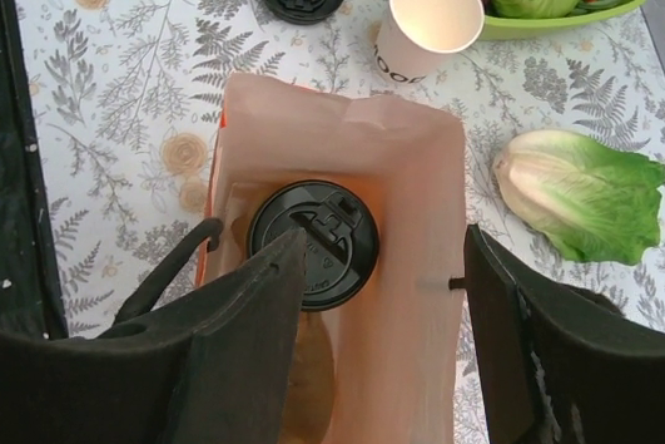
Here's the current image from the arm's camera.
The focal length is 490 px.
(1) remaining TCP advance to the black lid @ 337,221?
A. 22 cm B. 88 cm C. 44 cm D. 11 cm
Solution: D.
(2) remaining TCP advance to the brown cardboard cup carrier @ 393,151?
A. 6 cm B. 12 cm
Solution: B.
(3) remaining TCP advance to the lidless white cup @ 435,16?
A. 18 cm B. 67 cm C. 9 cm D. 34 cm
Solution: D.
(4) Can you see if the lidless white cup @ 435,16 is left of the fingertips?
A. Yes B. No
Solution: B.
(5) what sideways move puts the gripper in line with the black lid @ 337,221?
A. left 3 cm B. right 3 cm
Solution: A.
